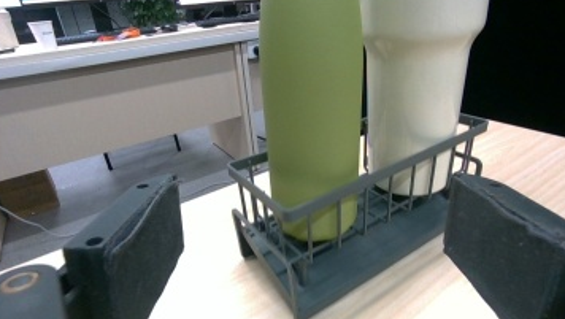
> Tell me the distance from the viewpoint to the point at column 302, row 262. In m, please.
About 0.265 m.
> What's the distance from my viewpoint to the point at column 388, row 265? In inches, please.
About 12.1 in.
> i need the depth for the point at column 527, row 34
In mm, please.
About 944 mm.
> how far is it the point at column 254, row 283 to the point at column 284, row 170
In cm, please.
About 12.8 cm.
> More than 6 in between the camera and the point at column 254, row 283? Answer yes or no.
Yes.
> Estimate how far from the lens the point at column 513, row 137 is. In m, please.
About 0.537 m.
